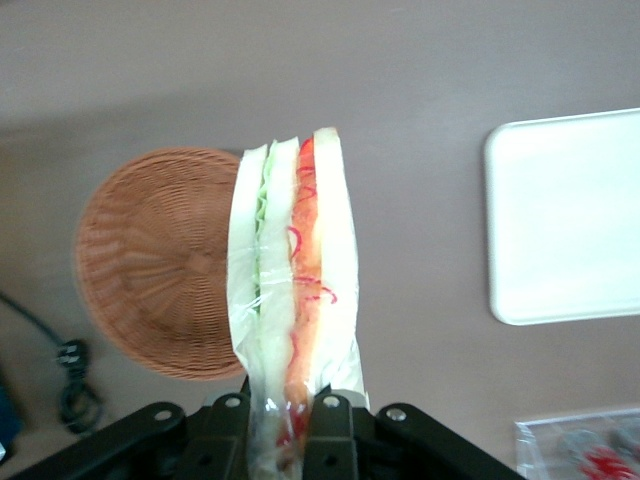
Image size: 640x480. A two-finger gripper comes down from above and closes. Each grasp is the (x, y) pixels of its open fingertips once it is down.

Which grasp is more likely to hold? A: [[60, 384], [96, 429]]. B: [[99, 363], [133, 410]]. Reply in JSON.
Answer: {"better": "A", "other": "misses"}

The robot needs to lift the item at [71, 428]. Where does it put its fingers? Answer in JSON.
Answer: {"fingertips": [[66, 379], [85, 387]]}

